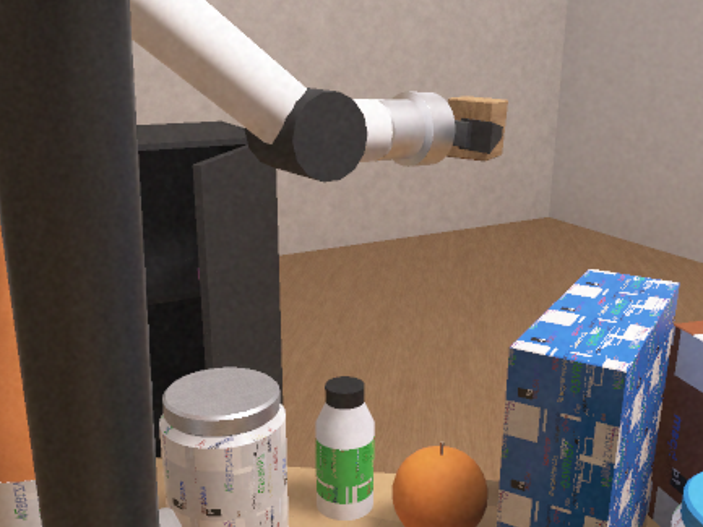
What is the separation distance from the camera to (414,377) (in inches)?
102.57

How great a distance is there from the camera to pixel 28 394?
0.27 m

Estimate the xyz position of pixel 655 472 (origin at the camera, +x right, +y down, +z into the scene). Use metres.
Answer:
(0.233, 0.161, 0.579)

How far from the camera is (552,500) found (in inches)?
17.08

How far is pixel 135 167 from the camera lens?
0.841 ft

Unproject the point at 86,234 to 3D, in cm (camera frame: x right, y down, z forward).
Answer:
(-8.3, -0.9, 24.5)

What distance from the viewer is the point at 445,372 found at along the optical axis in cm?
264.2

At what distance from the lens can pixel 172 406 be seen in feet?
1.63

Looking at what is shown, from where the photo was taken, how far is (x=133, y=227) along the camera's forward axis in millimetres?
260

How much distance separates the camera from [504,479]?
0.45 metres
